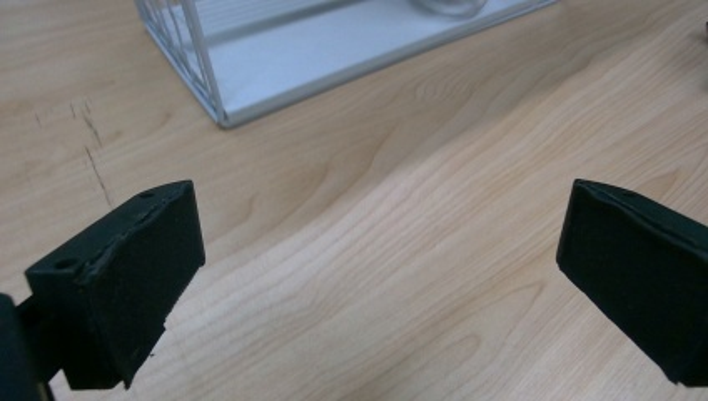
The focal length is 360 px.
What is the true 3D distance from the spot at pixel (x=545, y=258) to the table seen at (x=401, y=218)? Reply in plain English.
Roughly 8.1 centimeters.
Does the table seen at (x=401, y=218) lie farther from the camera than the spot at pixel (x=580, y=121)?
no
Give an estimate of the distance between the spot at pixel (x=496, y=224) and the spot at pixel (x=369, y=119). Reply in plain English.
It comes to 11.1 centimeters.
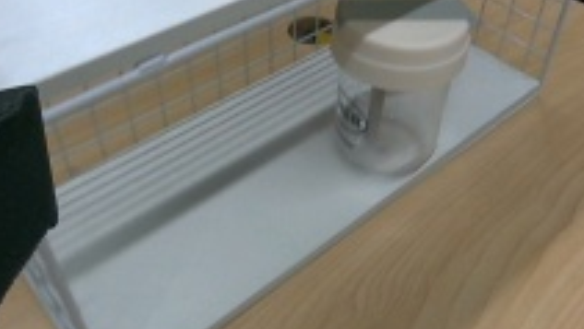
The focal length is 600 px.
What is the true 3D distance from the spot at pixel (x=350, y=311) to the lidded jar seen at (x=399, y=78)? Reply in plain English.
Roughly 13.9 centimeters.
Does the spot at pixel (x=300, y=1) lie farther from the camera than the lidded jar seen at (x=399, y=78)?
no
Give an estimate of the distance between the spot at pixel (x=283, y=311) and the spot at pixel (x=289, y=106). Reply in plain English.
It comes to 16.8 centimeters.
